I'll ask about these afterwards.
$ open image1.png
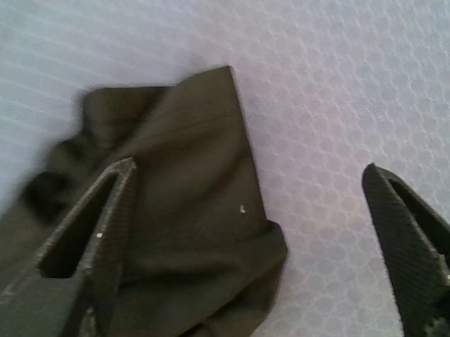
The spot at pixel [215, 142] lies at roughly 99 millimeters from the camera.
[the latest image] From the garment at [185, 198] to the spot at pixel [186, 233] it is 10 millimeters.
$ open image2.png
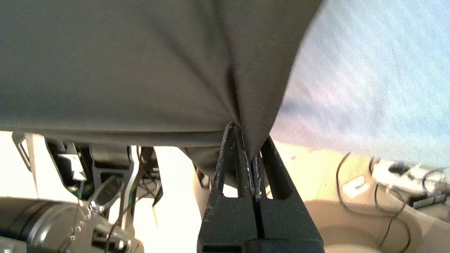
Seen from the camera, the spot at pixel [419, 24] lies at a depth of 139 millimeters.
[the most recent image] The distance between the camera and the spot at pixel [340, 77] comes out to 159 millimeters.
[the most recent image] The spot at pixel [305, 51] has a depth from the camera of 152 millimeters.
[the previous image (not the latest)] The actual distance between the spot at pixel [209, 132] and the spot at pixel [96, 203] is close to 40 millimeters.
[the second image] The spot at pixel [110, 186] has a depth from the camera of 389 millimeters.
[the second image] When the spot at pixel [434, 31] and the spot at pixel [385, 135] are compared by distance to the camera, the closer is the spot at pixel [434, 31].
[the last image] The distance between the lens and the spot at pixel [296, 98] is 171 millimeters.
